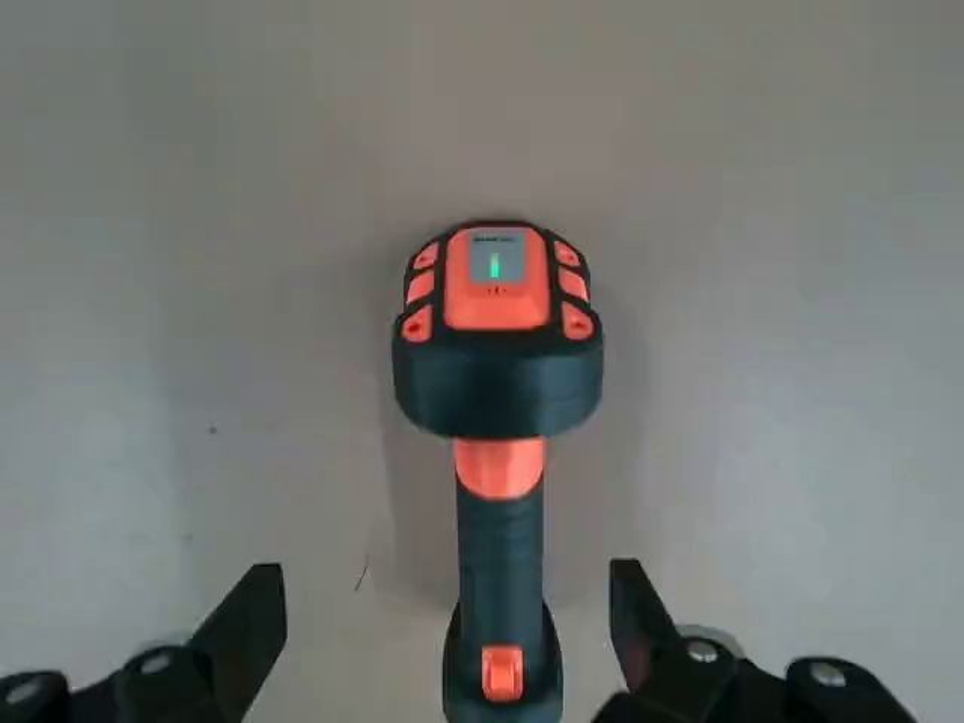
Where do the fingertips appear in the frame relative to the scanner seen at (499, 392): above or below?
Below.
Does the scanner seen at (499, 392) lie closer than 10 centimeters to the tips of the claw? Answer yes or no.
Yes.
